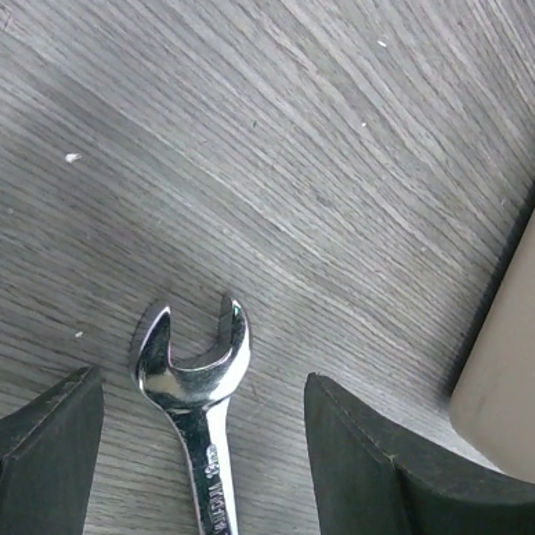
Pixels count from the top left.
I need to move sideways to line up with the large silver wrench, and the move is 0.3 cm to the left.
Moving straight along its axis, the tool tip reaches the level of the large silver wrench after 0.7 cm.
